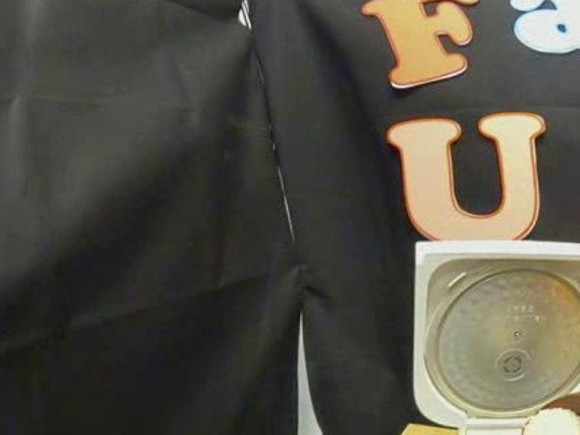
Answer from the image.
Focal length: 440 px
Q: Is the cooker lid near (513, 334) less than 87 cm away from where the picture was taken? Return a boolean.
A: true
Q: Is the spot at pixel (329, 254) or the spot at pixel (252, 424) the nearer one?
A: The spot at pixel (252, 424) is the nearer one.
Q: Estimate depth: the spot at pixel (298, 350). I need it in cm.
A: 108 cm from the camera.
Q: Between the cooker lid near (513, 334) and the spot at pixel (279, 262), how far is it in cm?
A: I'd say 68 cm.
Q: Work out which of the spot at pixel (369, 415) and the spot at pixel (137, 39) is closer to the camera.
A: Should be the spot at pixel (137, 39).
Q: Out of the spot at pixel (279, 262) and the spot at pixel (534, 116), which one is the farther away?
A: The spot at pixel (279, 262), I'd say.
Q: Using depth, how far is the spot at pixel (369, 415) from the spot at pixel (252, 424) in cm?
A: It comes to 34 cm.
